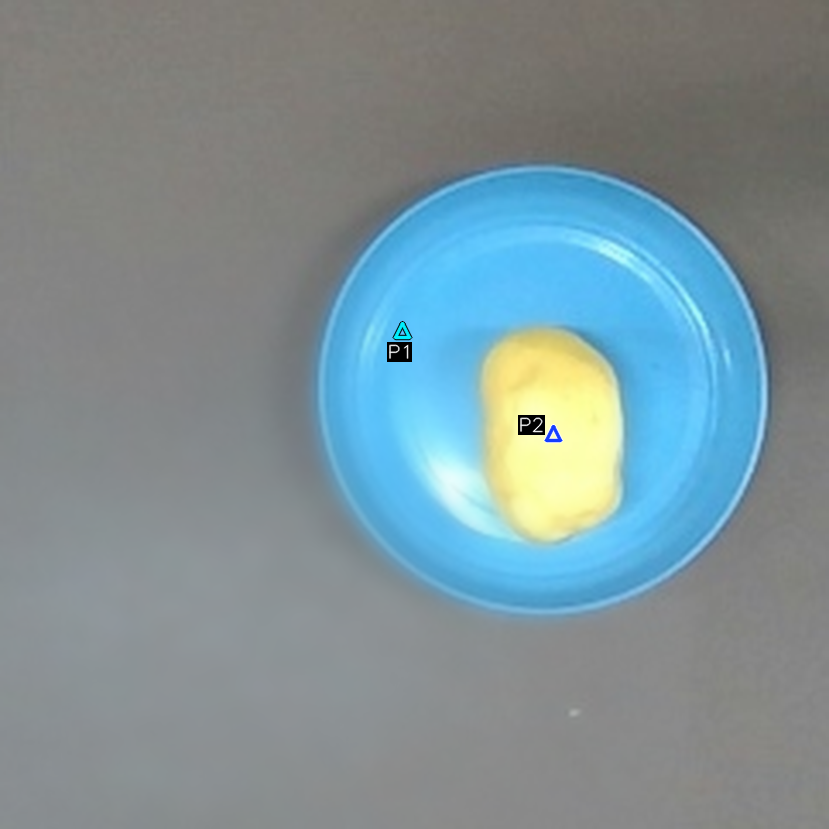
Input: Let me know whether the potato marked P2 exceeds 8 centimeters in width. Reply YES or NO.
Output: NO.
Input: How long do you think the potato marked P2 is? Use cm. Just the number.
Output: 9.1
